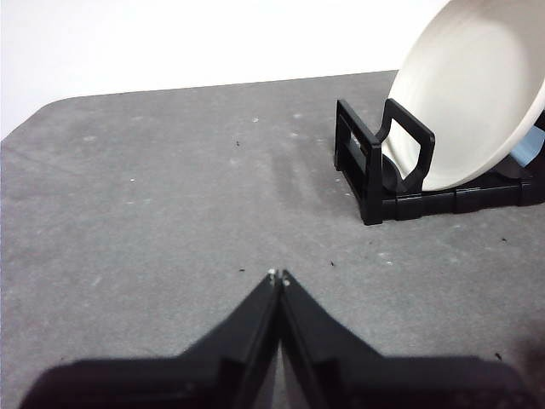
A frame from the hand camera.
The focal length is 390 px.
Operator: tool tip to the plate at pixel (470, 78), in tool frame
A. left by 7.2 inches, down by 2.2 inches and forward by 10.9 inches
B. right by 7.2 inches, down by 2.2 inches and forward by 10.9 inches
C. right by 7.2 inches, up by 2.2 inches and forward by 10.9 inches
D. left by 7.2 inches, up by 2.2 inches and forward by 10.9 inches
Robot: C
